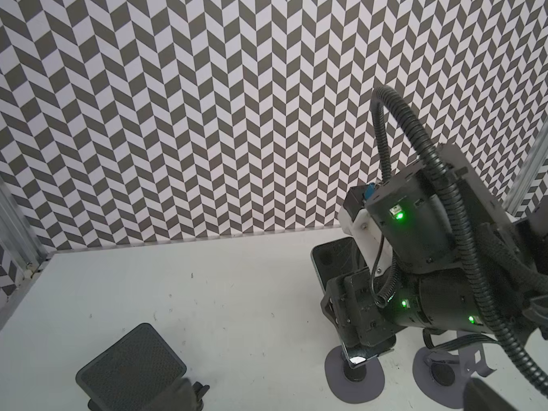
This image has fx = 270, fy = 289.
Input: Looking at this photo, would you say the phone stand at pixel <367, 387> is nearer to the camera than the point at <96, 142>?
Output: yep
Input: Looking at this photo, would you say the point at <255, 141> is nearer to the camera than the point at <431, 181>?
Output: nope
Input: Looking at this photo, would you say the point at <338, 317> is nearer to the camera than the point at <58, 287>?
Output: yep
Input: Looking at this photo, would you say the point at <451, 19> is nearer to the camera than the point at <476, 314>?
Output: nope
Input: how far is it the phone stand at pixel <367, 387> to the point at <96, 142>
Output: 0.566 m
